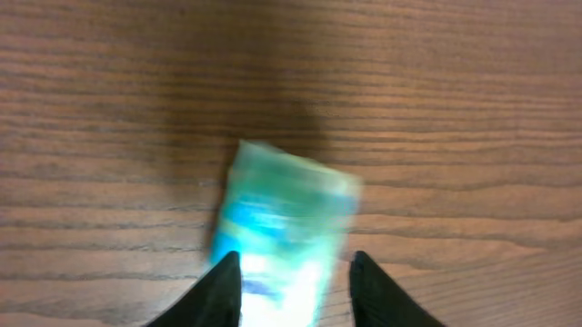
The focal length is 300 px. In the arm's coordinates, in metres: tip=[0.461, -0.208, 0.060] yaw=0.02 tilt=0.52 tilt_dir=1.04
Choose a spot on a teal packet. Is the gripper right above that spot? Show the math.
Teal packet: pixel (289, 205)
Where the gripper would land: (258, 228)
Gap right in the image ≈ 0.016 m
Gap up in the image ≈ 0.012 m
Image right, in the arm's axes = (cos(yaw), sin(yaw)) = (cos(0.02), sin(0.02)) = (1.000, 0.020)
Image up, in the arm's axes = (-sin(yaw), cos(yaw)) = (-0.020, 1.000)
Move = gap right × image right + gap up × image up = 0.016 × (1.000, 0.020) + 0.012 × (-0.020, 1.000) = (0.016, 0.012) m
Target = tip + move = (0.461, -0.208) + (0.016, 0.012) = (0.477, -0.196) m
Distance to move = √(0.016² + 0.012²) = 0.02000 m
Lined up (within 0.02 m)? 0.02000 ≥ 0.02, so no
